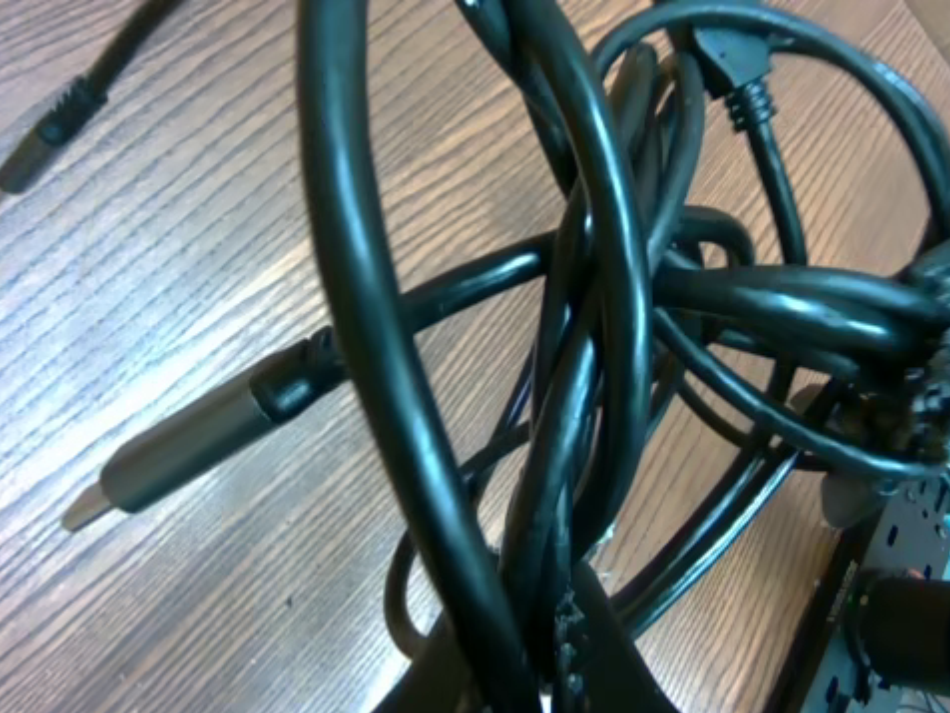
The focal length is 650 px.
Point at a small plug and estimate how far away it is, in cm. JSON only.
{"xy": [64, 120], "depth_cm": 27.3}
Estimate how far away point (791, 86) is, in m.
0.515
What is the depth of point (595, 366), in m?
0.082
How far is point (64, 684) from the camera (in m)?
0.235
